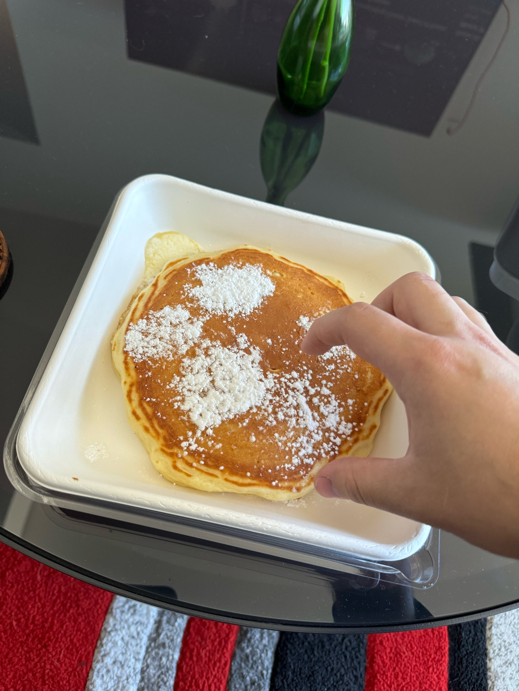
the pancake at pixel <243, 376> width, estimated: 159 mm
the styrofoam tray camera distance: 339 mm
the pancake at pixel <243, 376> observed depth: 337 mm
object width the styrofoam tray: 240 mm
